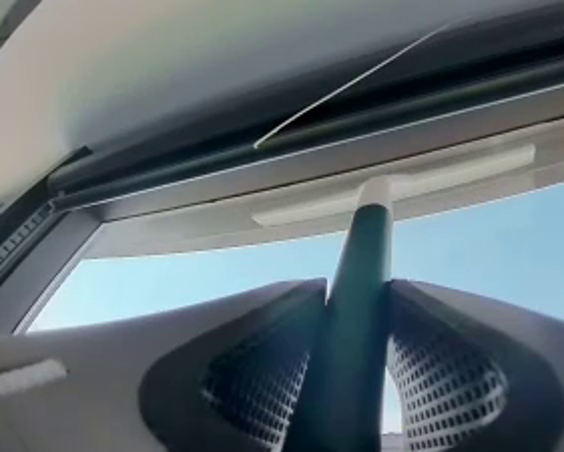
(1) Estimate the true distance between the squeegee at (354, 254) and the surface at (237, 43). Roughly is fine. Reply in plain English.
Solution: Close to 30 centimeters.
(2) What's the range from the camera to the squeegee at (354, 254)? Roughly is fine. Reply in plain English.
Solution: It's roughly 13 centimeters from the lens.
(3) What distance is the surface at (221, 153) from the camera at? Roughly is fine. Reply in plain English.
Solution: Roughly 27 centimeters.
(4) Which is nearer to us in this shot, the surface at (77, 139) or the surface at (155, 33)? Reply in plain English.
Solution: Going with the surface at (155, 33).
(5) Estimate how far from the lens the surface at (306, 302) is. Roughly is fine. Reply in plain English.
Solution: 10 centimeters.
(6) Tell me: the surface at (107, 165) or the surface at (237, 43), which is nearer the camera? Reply in plain English.
Solution: That's the surface at (237, 43).
